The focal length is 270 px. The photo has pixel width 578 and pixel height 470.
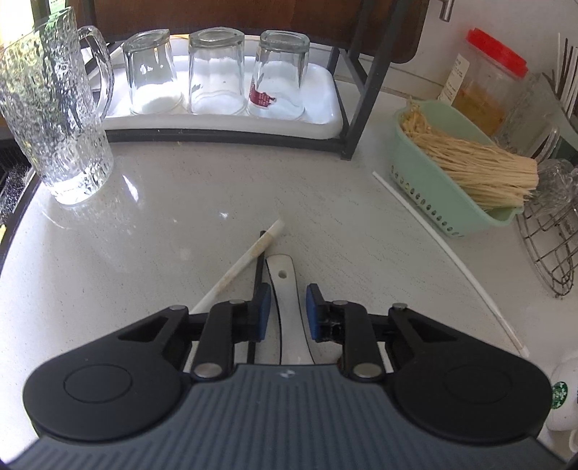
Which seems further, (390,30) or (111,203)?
(111,203)

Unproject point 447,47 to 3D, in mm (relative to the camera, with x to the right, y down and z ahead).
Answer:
(224, -254, 268)

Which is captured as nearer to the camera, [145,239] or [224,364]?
[224,364]

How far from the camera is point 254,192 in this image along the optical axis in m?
0.216

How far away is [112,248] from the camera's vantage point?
17.1 centimetres

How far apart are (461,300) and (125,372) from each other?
0.236 metres

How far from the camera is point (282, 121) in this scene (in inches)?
9.25

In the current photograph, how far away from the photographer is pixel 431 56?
0.945 ft

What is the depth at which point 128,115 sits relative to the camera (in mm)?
214

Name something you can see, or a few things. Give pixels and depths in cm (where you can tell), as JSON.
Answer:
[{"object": "white tray", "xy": [325, 124], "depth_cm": 23.8}, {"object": "black chopstick", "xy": [258, 267], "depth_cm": 18.2}, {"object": "wire stand", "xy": [552, 246]}, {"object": "white ceramic spoon", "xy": [284, 274], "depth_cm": 18.4}, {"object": "glass pitcher", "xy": [54, 119]}, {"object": "green basket", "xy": [451, 224], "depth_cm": 20.2}]

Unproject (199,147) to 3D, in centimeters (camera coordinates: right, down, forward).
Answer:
(-8.2, -7.5, 23.4)

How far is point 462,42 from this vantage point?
0.227 metres

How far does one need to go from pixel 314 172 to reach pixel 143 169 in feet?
0.501

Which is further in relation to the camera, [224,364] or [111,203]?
[111,203]

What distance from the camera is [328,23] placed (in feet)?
0.680

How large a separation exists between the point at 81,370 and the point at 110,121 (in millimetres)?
250

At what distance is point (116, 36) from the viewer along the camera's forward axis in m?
0.189

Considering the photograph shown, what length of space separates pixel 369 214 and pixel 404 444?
0.200 metres
